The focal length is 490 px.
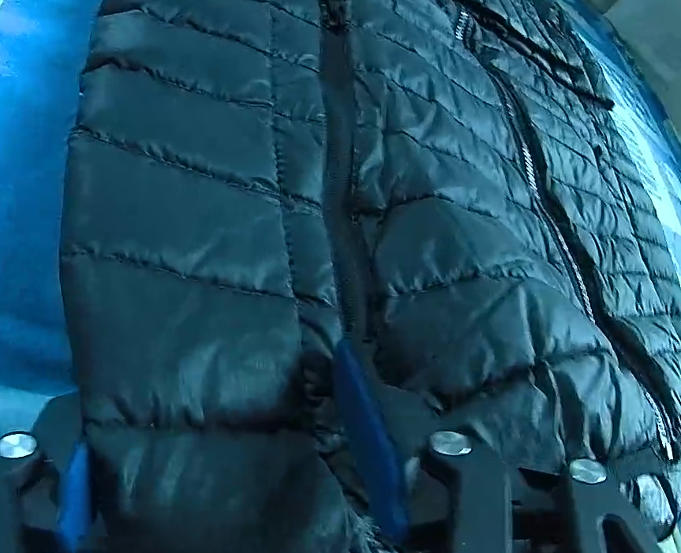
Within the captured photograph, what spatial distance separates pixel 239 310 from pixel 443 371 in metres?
0.069

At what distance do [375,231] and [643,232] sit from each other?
0.347m

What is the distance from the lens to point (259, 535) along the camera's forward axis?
0.095 meters

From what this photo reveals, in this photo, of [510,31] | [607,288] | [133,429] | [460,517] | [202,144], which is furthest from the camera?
[510,31]

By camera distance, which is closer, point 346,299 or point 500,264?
point 346,299

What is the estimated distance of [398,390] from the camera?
0.100 metres

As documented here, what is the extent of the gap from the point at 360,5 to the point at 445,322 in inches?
6.86

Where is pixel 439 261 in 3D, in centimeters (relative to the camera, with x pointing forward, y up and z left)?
(16.2, 0.5, -3.4)

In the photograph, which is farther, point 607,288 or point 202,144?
point 607,288

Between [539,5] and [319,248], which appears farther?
[539,5]

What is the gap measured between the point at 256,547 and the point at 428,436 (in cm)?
4.6

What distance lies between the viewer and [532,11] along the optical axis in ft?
1.474

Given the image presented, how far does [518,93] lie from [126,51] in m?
0.282

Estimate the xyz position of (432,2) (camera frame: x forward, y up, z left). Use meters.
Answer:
(0.314, 0.198, -0.078)

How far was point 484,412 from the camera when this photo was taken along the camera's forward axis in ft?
0.465

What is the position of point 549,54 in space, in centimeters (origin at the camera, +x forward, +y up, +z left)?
(41.2, 20.8, -21.9)

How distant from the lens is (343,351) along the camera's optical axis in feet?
0.375

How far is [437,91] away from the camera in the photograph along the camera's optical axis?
0.231 m

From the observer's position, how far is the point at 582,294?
10.24 inches

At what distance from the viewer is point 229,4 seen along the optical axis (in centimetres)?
16.7

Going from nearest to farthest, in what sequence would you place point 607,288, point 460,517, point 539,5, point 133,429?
point 460,517 < point 133,429 < point 607,288 < point 539,5

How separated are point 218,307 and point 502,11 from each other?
1.350 ft

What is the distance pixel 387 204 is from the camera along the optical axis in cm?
17.1
